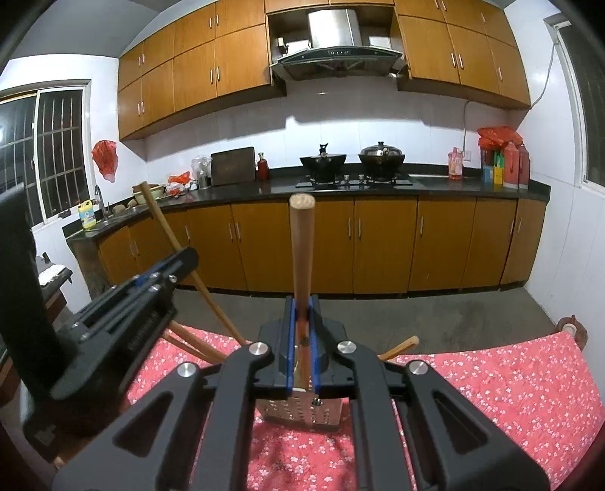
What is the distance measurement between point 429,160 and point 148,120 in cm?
240.3

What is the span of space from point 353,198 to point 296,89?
1.083 meters

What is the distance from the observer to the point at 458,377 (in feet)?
1.039

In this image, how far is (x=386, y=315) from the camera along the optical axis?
1.384 m

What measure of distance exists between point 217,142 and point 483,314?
2535 mm

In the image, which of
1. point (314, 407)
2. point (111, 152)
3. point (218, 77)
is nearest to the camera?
point (314, 407)

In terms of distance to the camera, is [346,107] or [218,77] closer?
[218,77]

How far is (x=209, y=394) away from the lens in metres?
0.063

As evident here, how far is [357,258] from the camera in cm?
144.1

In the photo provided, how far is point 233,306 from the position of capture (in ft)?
5.340

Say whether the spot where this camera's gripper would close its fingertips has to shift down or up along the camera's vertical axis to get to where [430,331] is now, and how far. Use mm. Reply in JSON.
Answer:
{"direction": "down", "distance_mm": 474}

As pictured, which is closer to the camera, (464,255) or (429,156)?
(464,255)

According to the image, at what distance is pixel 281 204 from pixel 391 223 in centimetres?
66.8

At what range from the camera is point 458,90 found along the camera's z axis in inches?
44.46

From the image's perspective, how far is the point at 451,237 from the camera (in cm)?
126.0

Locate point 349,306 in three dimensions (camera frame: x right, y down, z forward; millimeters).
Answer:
(324, 409, 1524)

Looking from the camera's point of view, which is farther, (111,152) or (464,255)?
(111,152)

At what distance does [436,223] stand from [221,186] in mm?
1697

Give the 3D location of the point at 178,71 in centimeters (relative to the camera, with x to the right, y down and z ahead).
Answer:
(-98.6, -139.7, 126.4)

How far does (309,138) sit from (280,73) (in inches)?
22.98

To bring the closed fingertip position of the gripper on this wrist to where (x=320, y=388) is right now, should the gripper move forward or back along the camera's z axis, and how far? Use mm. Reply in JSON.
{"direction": "back", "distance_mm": 63}

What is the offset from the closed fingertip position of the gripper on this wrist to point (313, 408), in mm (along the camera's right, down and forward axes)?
(15, 174, 119)

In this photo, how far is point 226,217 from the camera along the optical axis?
4.816 ft

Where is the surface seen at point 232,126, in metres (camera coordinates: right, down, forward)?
(-0.600, -1.048, 1.772)

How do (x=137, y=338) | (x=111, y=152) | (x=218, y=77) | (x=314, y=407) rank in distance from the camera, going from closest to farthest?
(x=137, y=338)
(x=314, y=407)
(x=218, y=77)
(x=111, y=152)

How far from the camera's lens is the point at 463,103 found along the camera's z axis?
131.0cm

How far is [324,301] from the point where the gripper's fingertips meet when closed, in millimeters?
1527
